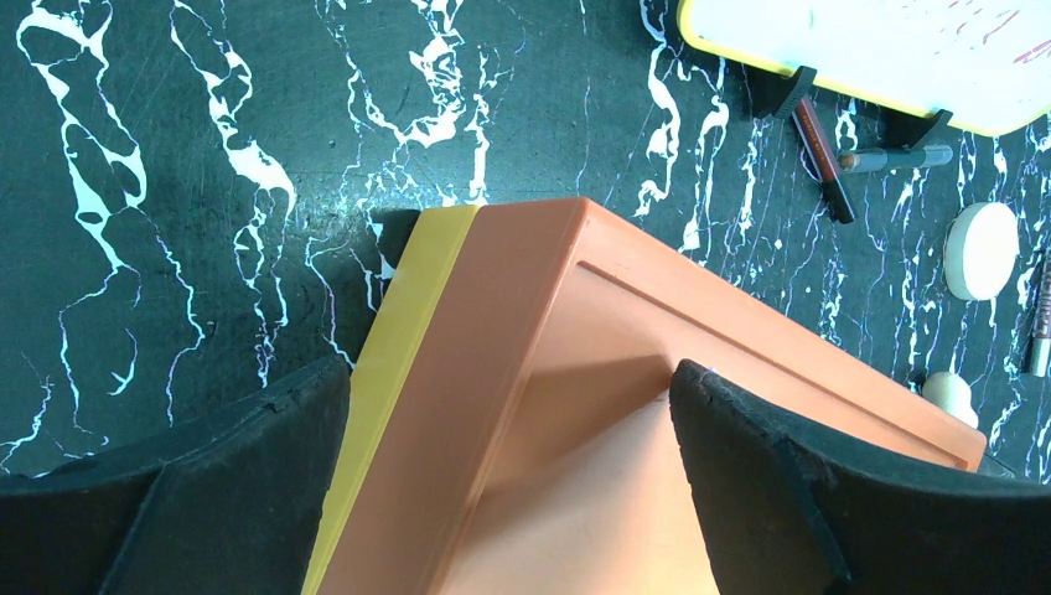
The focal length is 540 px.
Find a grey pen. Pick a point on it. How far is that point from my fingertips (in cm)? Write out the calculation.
Where the fingertips would meet: pixel (507, 366), depth ≈ 14.9 cm
Grey pen: pixel (1041, 325), depth ≈ 54.1 cm
Forward = object depth - fingertip depth = 54.1 - 14.9 = 39.2 cm
Right of the fingertips ≈ 54.0 cm
Down from the fingertips ≈ 0.5 cm
Straight-line distance = √(forward² + right² + down²) = √(39.2² + 54.0² + 0.5²) = 66.7 cm
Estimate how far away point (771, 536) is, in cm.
9.2
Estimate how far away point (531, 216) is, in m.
0.138
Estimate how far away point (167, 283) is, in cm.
21.8
